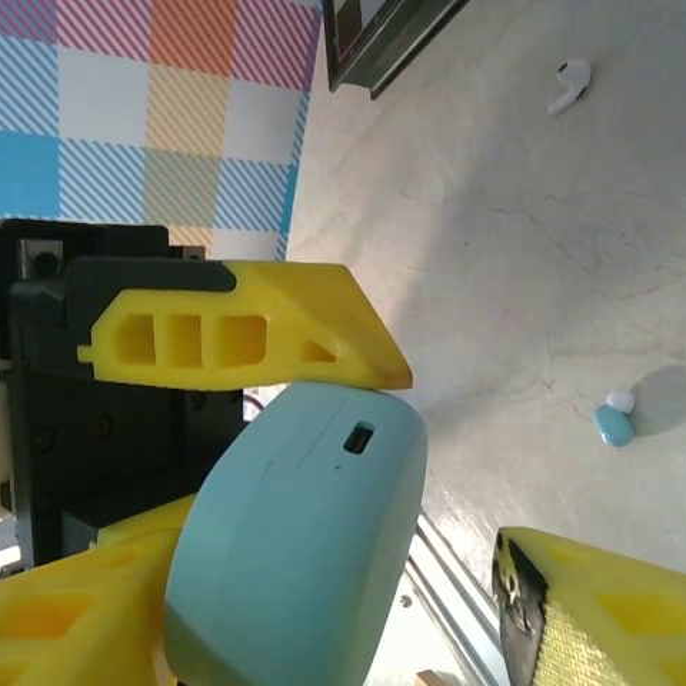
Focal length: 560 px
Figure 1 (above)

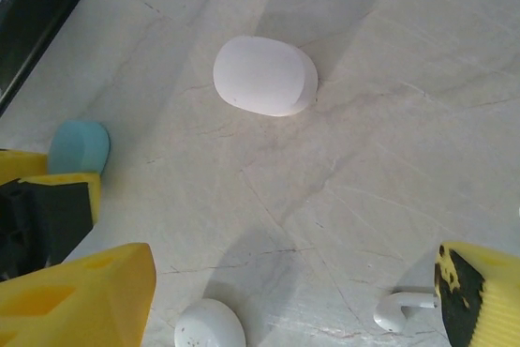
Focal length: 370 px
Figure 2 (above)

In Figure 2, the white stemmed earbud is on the right.
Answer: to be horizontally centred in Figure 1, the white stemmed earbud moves left.
